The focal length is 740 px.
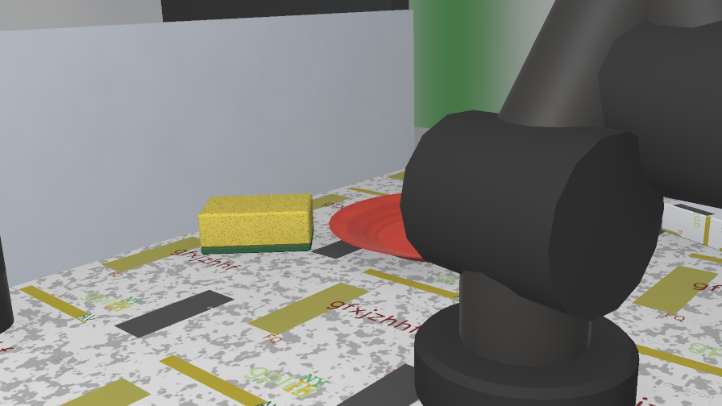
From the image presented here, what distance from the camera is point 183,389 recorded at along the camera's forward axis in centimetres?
44.1

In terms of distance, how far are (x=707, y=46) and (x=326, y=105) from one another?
703mm

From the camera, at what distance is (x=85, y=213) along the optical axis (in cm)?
76.3

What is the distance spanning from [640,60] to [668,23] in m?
0.026

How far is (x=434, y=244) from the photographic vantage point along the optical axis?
0.399 metres

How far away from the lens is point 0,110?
683 mm

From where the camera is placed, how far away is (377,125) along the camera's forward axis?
109.4cm

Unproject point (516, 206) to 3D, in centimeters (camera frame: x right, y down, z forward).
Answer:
(7.3, 0.2, 34.6)

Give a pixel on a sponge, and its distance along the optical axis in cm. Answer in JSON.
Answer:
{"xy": [256, 224], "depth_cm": 66.6}

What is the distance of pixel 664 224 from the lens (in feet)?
2.295

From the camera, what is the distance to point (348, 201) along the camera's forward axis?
83.4 cm

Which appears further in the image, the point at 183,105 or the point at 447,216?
the point at 183,105

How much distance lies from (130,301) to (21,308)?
82 mm

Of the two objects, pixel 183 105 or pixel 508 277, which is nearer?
pixel 508 277

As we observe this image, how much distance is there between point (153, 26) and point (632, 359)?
60.4cm

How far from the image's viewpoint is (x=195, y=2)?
1.758m

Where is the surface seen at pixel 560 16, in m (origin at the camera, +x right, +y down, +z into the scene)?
(0.107, -0.100, 0.395)

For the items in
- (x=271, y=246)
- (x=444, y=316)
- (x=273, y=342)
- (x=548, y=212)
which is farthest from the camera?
(x=271, y=246)
